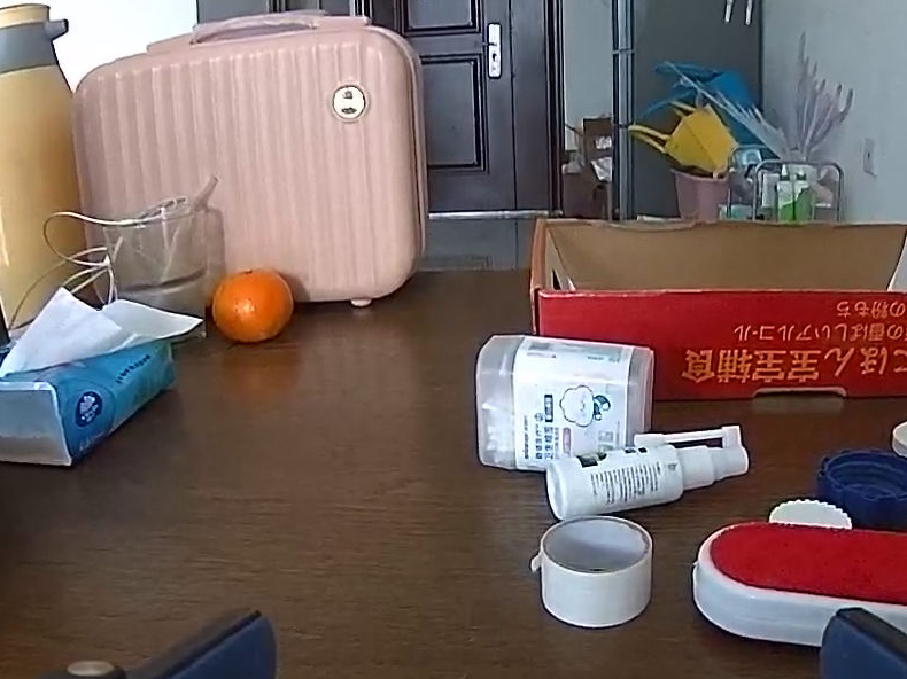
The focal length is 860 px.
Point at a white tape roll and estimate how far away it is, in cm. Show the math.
Position in the image: (596, 571)
Opposite edges: (537, 574), (652, 574)
Span in pixels = 652 - 537 = 115 px
Real span ≈ 4.4 cm
Depth = focal length · real span / span in pixels = 860 · 4.4 / 115 = 32.9 cm
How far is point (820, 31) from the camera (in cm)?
231.0
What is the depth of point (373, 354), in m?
0.615
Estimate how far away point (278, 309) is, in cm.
64.3
